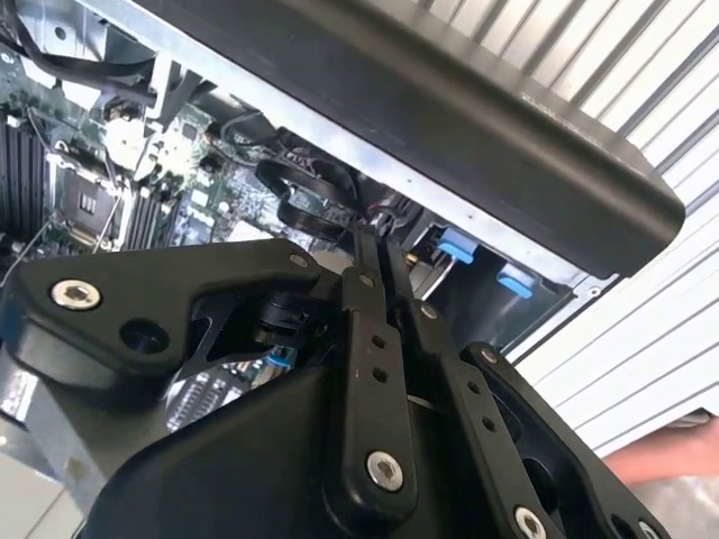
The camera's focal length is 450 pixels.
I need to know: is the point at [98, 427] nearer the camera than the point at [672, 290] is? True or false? True
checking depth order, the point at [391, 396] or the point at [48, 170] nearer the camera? The point at [391, 396]
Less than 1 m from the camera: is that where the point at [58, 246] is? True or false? True
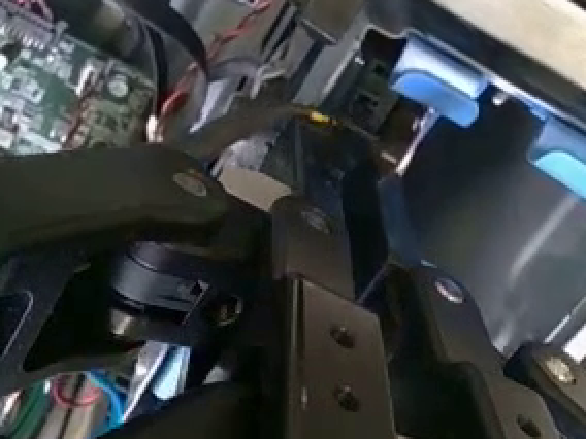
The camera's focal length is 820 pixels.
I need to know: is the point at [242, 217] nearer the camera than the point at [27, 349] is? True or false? False
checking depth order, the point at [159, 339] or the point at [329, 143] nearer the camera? The point at [159, 339]
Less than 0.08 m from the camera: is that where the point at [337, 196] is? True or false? False
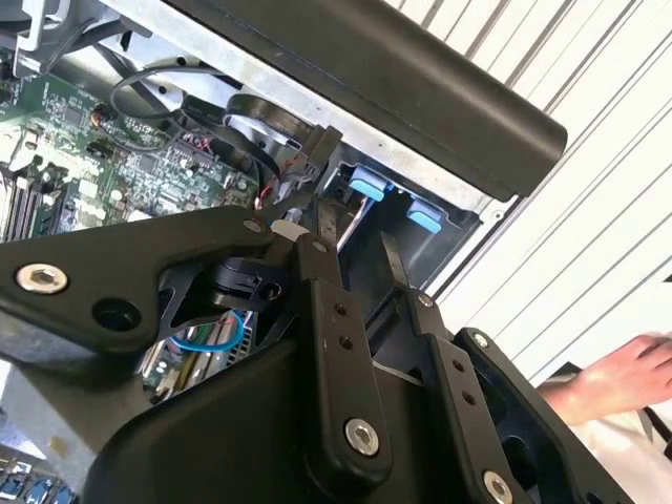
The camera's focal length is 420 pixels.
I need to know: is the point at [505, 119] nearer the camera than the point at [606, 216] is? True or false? True
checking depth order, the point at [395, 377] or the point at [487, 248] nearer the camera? The point at [395, 377]
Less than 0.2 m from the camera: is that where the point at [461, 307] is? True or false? False
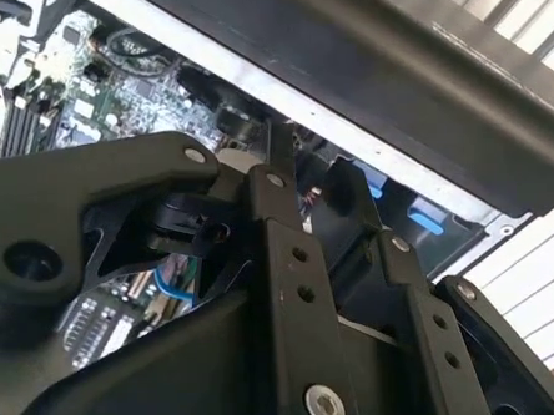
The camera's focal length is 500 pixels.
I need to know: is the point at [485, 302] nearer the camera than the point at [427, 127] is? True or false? True
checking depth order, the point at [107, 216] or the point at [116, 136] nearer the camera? The point at [107, 216]
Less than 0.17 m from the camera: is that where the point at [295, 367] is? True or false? True
